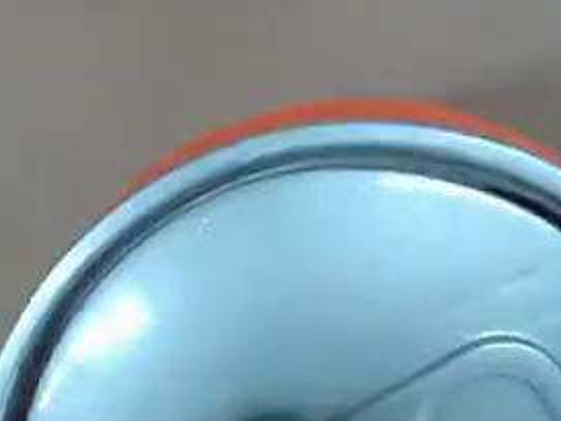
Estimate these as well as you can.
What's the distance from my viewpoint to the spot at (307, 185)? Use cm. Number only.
15.0
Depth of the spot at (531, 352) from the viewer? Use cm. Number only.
14.8
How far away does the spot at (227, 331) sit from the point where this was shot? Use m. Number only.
0.156
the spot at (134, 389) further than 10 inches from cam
No
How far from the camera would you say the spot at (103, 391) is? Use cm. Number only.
15.9
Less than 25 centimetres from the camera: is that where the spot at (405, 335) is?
Yes
